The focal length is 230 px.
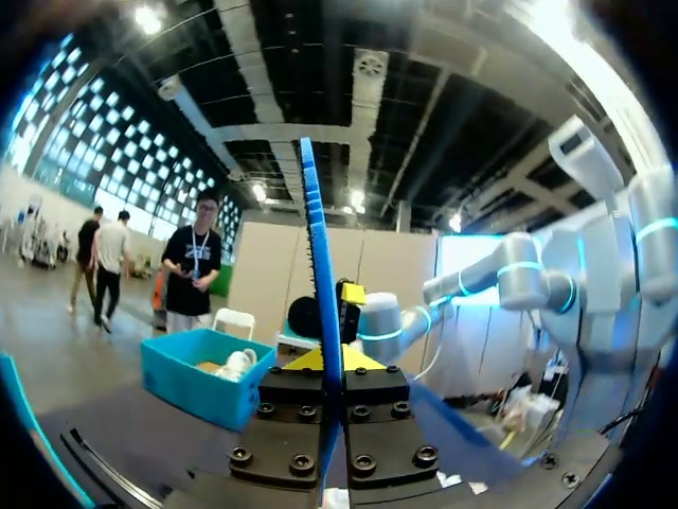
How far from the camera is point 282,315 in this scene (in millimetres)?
2533

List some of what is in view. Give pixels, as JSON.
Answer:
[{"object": "insole", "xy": [319, 266]}]

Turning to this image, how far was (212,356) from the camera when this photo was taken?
71.7cm

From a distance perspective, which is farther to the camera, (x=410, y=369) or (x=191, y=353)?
(x=410, y=369)

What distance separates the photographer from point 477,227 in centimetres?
615.8

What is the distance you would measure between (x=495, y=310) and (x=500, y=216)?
16.569ft

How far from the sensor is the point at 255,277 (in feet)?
8.761

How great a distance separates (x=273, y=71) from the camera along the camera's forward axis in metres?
3.068

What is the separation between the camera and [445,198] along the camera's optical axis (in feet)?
20.235

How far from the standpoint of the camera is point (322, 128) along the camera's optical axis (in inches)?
176.53

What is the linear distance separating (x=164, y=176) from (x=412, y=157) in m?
6.794

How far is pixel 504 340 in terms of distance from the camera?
78.21 inches

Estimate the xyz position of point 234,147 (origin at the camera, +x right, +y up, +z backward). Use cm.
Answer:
(-295.6, 322.2, -540.9)

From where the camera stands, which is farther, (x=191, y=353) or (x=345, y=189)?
(x=345, y=189)

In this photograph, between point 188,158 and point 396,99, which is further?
point 188,158

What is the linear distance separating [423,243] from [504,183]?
15.639 feet

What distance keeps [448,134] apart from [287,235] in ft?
13.483

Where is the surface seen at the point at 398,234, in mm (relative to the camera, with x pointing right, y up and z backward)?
(664, 266, -2341)
